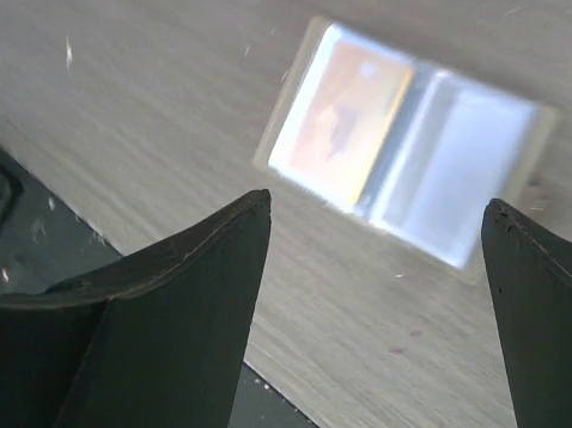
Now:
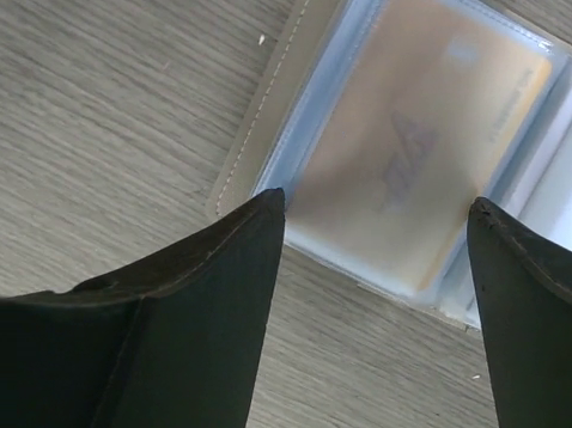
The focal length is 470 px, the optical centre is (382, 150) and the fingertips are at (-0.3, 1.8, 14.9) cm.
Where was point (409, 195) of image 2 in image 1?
[344, 148]
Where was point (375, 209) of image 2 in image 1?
[327, 158]
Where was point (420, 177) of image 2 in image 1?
[349, 138]
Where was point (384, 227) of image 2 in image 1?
[331, 167]
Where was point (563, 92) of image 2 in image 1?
[424, 85]
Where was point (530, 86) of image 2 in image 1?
[404, 84]
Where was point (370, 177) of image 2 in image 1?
[324, 140]
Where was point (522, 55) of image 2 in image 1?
[399, 67]
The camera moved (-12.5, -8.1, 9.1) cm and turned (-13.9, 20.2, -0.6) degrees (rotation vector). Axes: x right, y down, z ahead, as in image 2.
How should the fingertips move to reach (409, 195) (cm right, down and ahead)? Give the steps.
In image 1: (344, 148)
Lens distortion: small
Corrected for the turn = (344, 148) rotated by (13.9, -20.2, 0.6) degrees = (160, 23)
Parallax in x = 160 - 409 = -249 px
Pixels from centre = 160 - 382 = -222 px
Depth = (focal length * move right - pixels from centre * move ahead) / parallax = (470 * (-12.5) - (-222) * 9.1) / (-249) = (-5875 - (-2020.2)) / (-249) = -3854.8 / (-249) = 15.5 cm
Right of the camera = (x - centre x) * depth / focal length = (409 - 382) * 15.5 / 470 = 0.9 cm
Down from the camera = (y - centre y) * depth / focal length = (195 - 150) * 15.5 / 470 = 1.5 cm
Offset = (right, down, depth) - fingertips = (0.9, 1.5, 15.5) - (-0.3, 1.8, 14.9) = (1.2, -0.3, 0.6) cm
Between the fingers? maybe
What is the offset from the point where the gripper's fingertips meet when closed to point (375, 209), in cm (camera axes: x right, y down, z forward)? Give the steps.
In image 1: (327, 158)
Lens distortion: small
Corrected for the turn = (327, 158) rotated by (13.9, -20.2, 0.6) degrees = (139, 33)
Parallax in x = 139 - 375 = -236 px
Pixels from centre = 139 - 382 = -243 px
Depth = (focal length * move right - pixels from centre * move ahead) / parallax = (470 * (-12.5) - (-243) * 9.1) / (-236) = (-5875 - (-2211.3)) / (-236) = -3663.7 / (-236) = 15.5 cm
Right of the camera = (x - centre x) * depth / focal length = (375 - 382) * 15.5 / 470 = -0.2 cm
Down from the camera = (y - centre y) * depth / focal length = (209 - 150) * 15.5 / 470 = 1.9 cm
Offset = (right, down, depth) - fingertips = (-0.2, 1.9, 15.5) - (-0.3, 1.8, 14.9) = (0.1, 0.1, 0.6) cm
Between the fingers? yes
